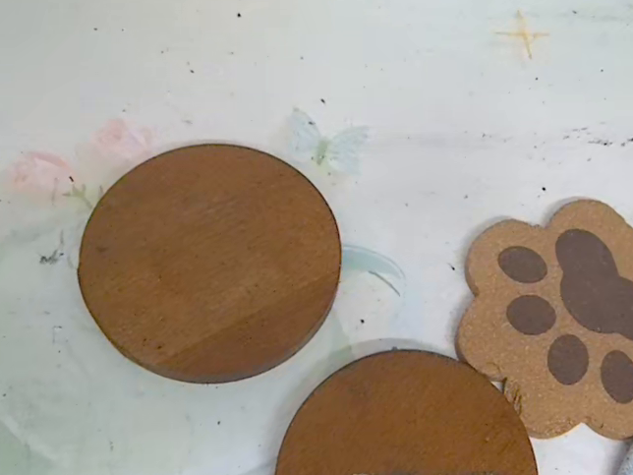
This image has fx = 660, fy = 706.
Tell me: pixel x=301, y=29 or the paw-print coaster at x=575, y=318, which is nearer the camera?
The paw-print coaster at x=575, y=318
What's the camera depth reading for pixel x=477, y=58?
392 millimeters
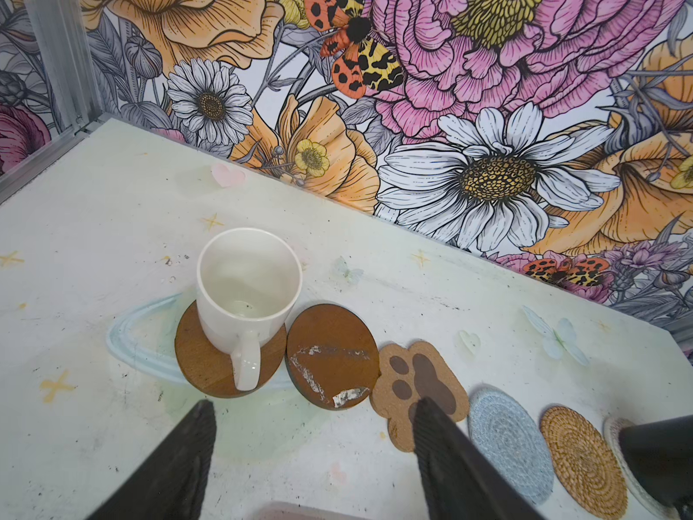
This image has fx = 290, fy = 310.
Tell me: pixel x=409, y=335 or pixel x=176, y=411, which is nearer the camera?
Pixel x=176, y=411
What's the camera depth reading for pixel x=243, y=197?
418 millimeters
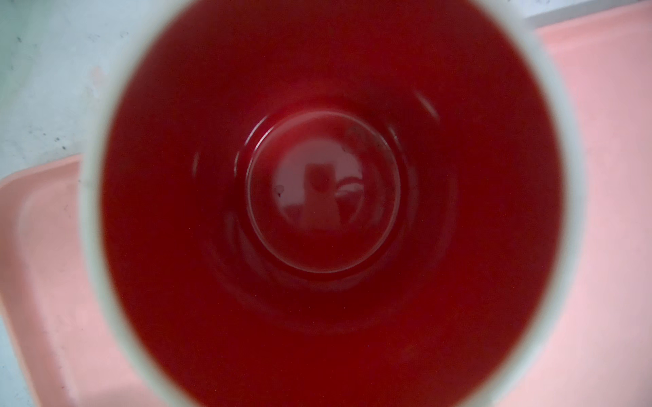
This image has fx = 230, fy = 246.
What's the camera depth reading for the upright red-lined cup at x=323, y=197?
117 millimeters
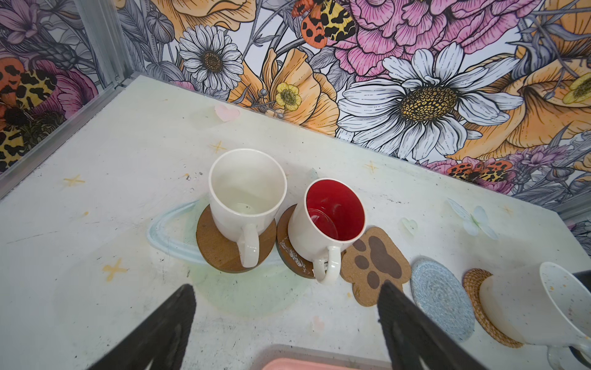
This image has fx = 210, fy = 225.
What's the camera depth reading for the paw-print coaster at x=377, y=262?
329 millimeters
